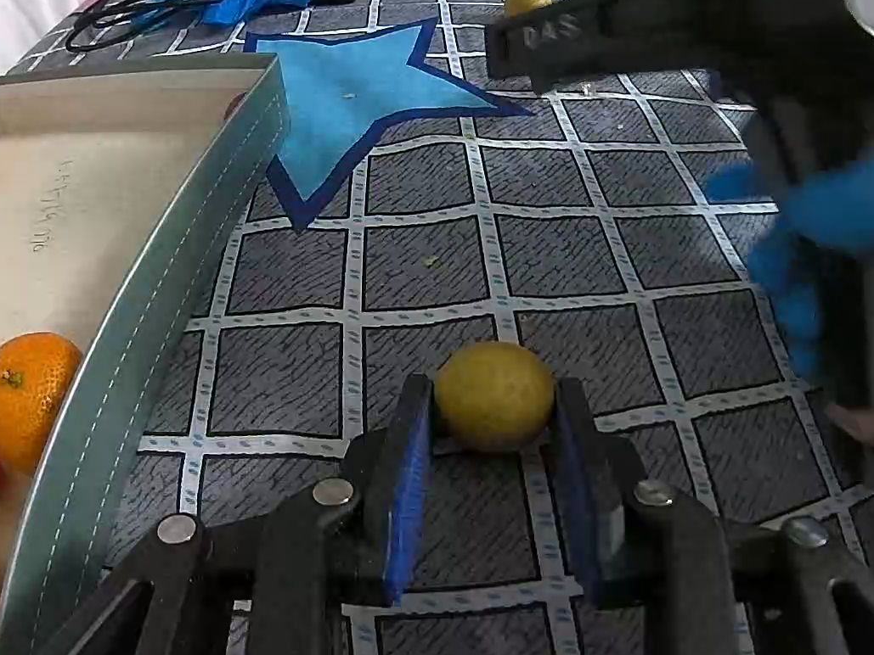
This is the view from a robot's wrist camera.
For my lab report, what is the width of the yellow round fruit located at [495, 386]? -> ~26 mm
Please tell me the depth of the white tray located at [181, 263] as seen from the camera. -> ~128 mm
